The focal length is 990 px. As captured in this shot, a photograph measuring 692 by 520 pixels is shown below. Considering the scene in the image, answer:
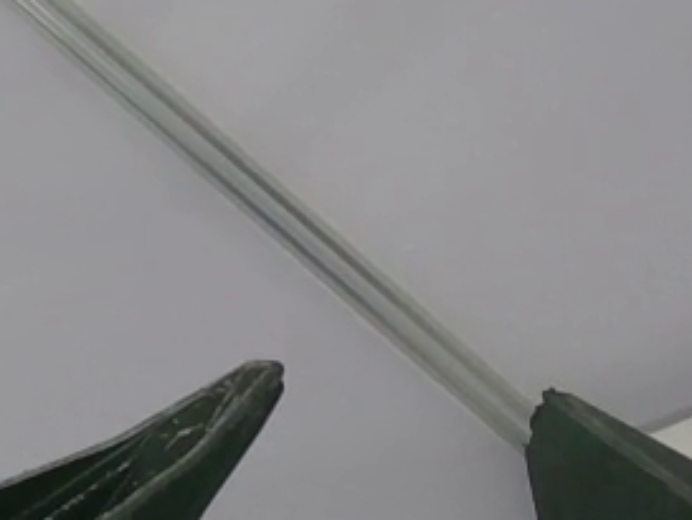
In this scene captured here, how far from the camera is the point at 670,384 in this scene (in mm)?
815

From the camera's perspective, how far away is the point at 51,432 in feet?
2.24

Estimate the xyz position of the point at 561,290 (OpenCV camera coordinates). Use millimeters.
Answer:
(169, 25, 804)

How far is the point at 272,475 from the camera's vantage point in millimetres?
761

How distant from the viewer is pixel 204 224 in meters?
0.84

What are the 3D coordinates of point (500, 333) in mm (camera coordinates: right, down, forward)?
(131, 64, 864)

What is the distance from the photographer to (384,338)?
884 millimetres

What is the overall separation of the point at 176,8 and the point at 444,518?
1.556 ft

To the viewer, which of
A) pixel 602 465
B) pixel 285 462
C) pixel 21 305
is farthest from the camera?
pixel 285 462

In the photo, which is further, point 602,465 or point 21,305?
point 21,305

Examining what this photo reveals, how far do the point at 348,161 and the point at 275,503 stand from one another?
28.1 cm

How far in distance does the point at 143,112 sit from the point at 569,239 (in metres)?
0.37

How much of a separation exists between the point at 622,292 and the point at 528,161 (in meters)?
0.13

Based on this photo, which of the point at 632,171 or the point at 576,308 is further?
the point at 576,308

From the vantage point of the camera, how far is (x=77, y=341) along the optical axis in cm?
72.6

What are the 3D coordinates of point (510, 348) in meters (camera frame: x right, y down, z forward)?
(0.141, 0.078, 0.871)

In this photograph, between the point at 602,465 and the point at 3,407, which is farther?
the point at 3,407

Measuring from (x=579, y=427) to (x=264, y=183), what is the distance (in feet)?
2.42

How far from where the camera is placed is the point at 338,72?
2.510 ft

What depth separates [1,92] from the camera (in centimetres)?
79.2

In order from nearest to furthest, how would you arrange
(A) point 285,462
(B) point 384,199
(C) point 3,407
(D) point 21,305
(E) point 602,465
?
1. (E) point 602,465
2. (C) point 3,407
3. (D) point 21,305
4. (A) point 285,462
5. (B) point 384,199

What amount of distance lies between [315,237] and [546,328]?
20.9cm

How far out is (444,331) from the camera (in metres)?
0.89
